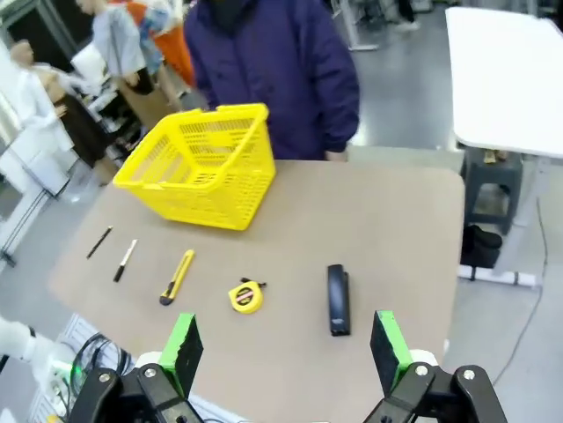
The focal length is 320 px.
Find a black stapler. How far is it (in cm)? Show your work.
Location: (339, 295)
Opposite edges: (336, 264), (340, 335)
Apparent size = √((340 - 336)² + (335 - 264)²) = 71 px
Real size ≈ 11.8 cm
Distance = focal length × real size / apparent size = 320 × 11.8 / 71 = 53.2 cm
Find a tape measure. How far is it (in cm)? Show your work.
Location: (247, 297)
Opposite edges: (241, 312), (250, 279)
Apparent size = √((250 - 241)² + (312 - 279)²) = 34 px
Real size ≈ 6.7 cm
Distance = focal length × real size / apparent size = 320 × 6.7 / 34 = 63.1 cm
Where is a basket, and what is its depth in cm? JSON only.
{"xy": [202, 169], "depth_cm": 92.0}
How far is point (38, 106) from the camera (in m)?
1.701
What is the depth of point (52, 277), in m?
0.908
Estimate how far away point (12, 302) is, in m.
2.558
